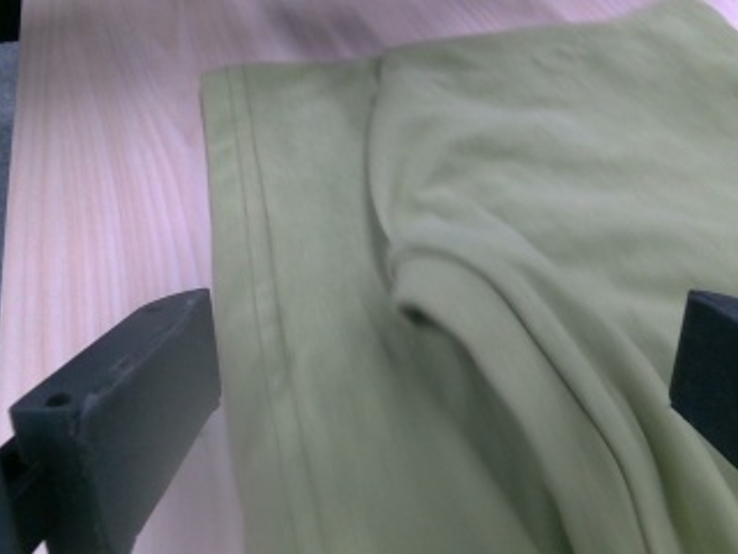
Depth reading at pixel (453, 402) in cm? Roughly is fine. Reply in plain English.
Maybe 14 cm.
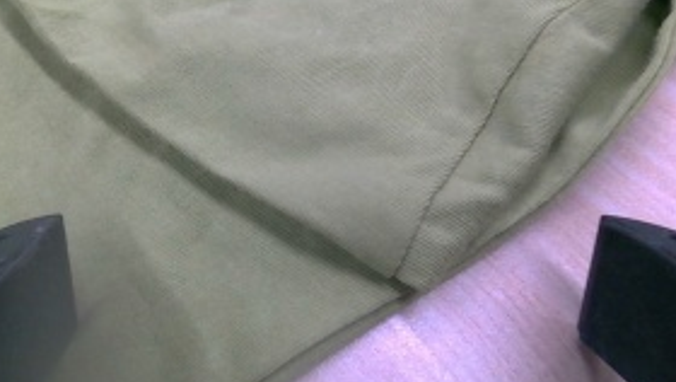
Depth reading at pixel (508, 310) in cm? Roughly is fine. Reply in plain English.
Maybe 10 cm.
